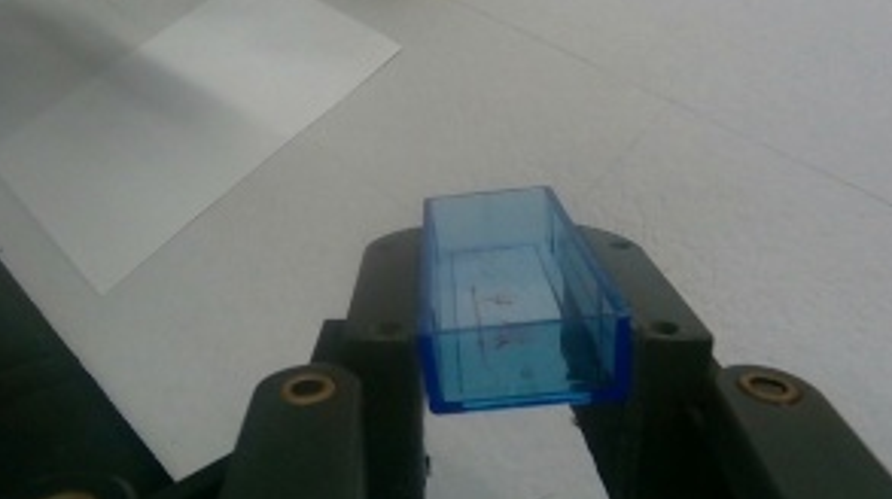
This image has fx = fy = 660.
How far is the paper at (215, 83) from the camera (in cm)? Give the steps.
True size ~ 14.6 cm
Edge pixels: (42, 225), (316, 1)
Apparent size = sqrt((316 - 42)**2 + (225 - 1)**2) = 354 px
Distance = focal length * true size / apparent size = 660 * 14.6 / 354 = 27.2 cm
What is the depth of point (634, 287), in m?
0.09
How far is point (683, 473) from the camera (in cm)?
7.7
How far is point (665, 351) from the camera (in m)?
0.07
